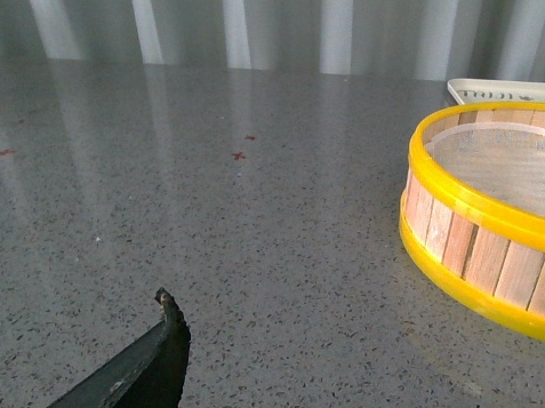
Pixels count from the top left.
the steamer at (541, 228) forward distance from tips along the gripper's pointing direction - 0.108 metres
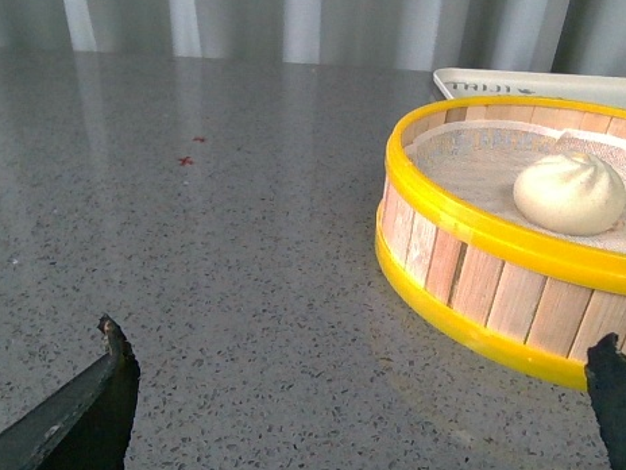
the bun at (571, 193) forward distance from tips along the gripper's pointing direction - 0.182 metres
